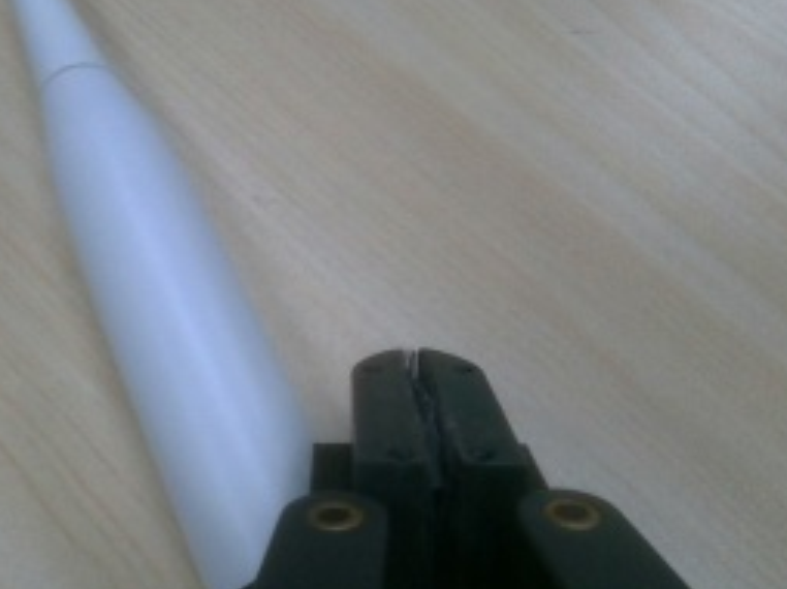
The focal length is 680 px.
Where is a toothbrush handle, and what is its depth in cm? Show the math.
Pixel: (159, 299)
Edges: (95, 302), (222, 252)
Span in the image = sqrt((222 - 95)**2 + (302 - 252)**2) = 136 px
Physical span ~ 2.5 cm
Distance = focal length * physical span / span in the image = 680 * 2.5 / 136 = 12.5 cm
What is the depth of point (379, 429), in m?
0.084
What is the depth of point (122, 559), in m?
0.118
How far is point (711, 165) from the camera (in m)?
0.153
